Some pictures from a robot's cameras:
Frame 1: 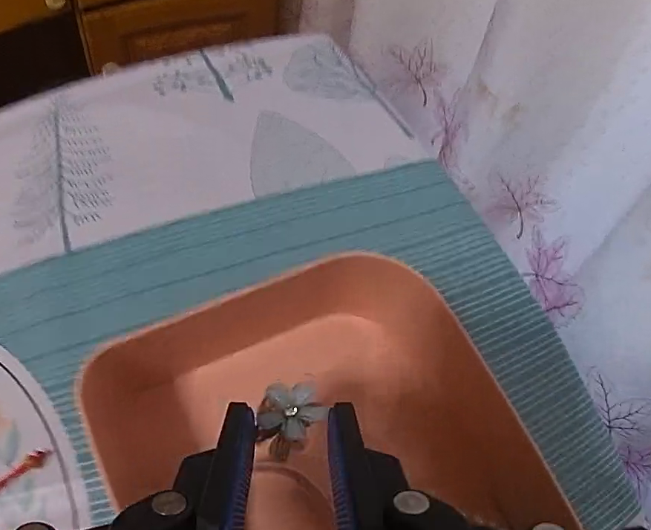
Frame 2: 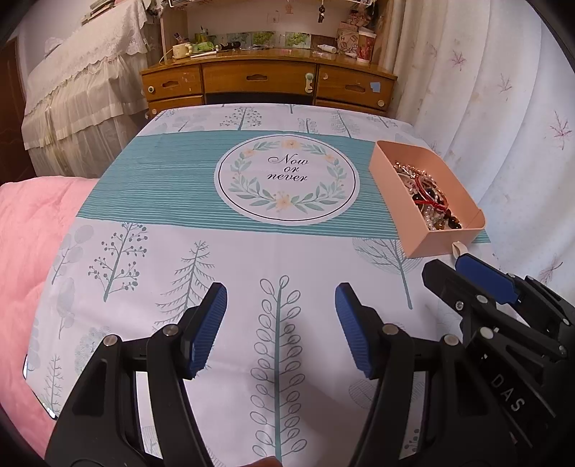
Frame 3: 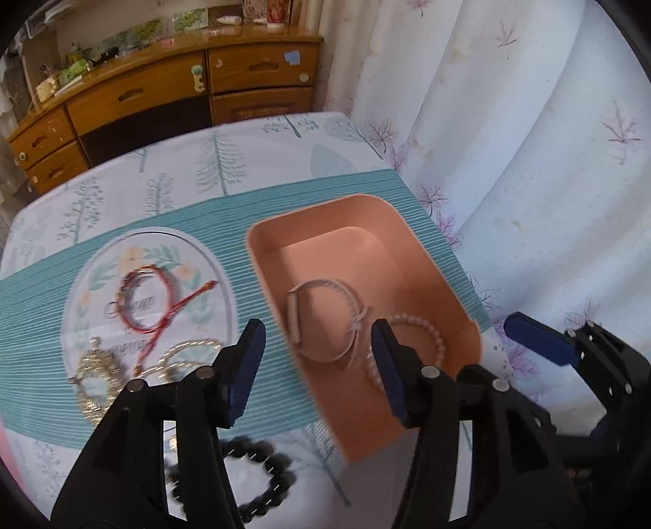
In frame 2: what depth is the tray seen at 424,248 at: Approximately 20.4 cm.
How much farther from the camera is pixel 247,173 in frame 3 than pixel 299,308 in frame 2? 8.8 cm.
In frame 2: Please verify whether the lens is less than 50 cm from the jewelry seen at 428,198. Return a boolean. True
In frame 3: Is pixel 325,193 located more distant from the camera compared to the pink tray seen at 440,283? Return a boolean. True
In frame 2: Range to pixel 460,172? Approximately 44.5 cm.
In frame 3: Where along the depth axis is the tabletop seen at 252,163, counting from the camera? Approximately 28.4 cm.
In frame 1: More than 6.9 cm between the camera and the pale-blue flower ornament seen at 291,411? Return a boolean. True
